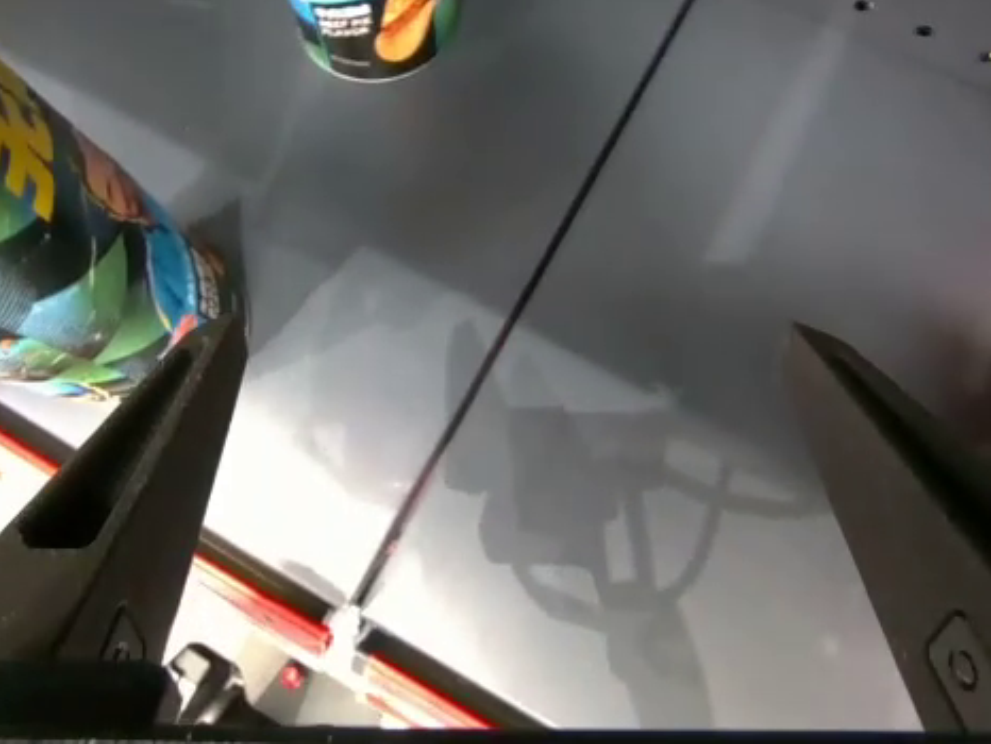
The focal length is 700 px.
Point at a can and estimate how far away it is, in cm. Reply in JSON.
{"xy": [377, 24], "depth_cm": 26.9}
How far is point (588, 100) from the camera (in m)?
0.300
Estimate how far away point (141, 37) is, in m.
0.314
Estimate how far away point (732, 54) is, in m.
0.305
